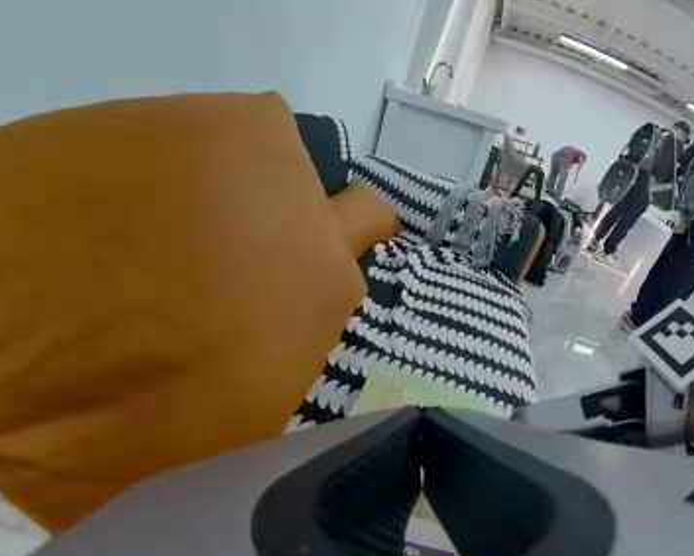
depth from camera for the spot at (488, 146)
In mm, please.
Roughly 1009 mm from the viewpoint.
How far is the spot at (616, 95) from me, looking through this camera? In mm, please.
2933 mm, roughly.
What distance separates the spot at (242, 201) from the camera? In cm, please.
I'd estimate 31.1 cm.
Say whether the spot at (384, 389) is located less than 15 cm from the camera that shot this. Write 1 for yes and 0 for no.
0
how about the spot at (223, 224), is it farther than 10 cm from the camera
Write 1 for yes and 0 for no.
1
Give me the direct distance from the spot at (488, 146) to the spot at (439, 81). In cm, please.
~69.6 cm
